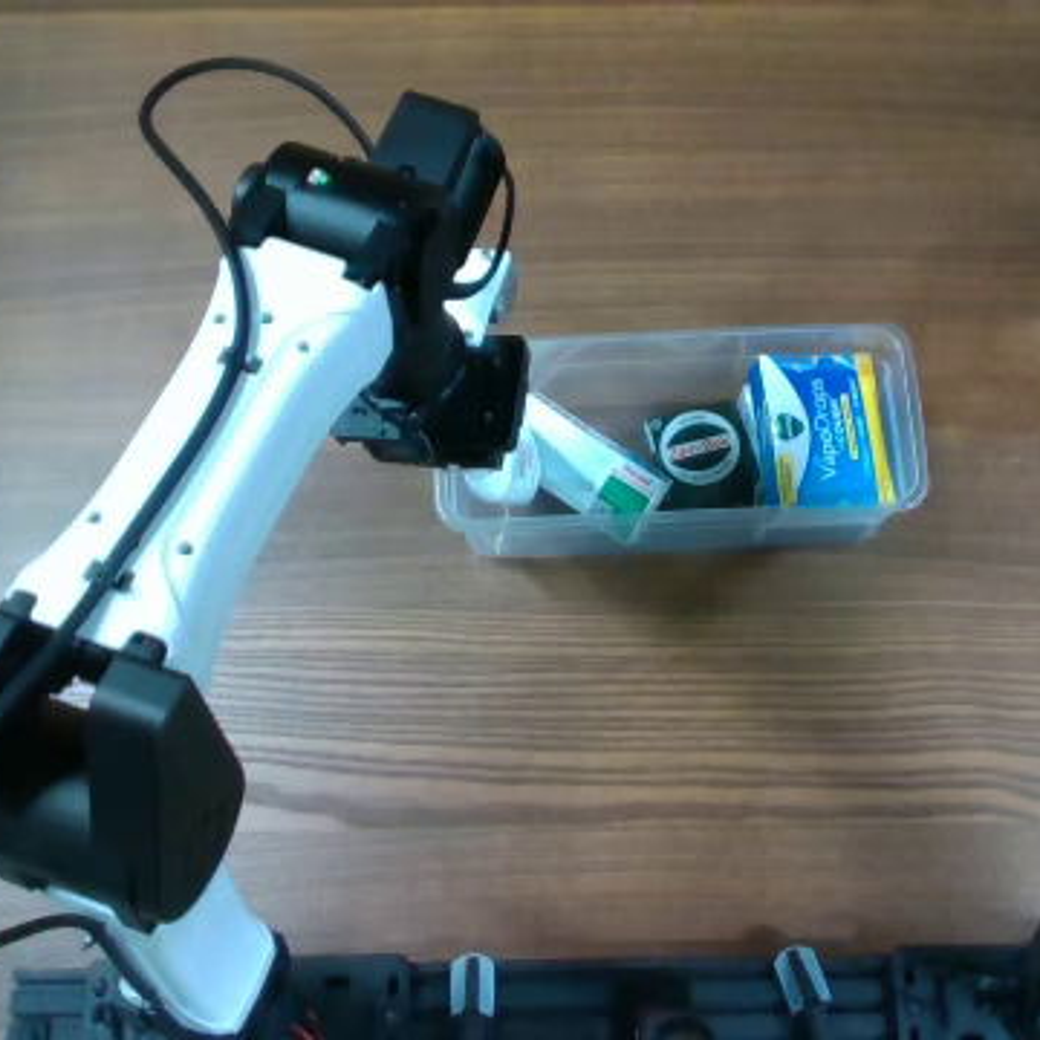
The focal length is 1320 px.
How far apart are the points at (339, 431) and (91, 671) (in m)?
0.268
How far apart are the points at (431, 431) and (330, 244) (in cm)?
18.4
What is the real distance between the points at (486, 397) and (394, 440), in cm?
5.4
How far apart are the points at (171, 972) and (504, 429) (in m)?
0.302
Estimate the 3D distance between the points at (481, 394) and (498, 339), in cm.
3.3
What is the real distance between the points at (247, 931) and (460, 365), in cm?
30.1
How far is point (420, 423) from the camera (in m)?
0.680
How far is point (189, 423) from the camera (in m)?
0.474
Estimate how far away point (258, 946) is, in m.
0.669
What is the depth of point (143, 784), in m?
0.428
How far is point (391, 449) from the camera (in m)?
0.704
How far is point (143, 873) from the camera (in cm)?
45.3
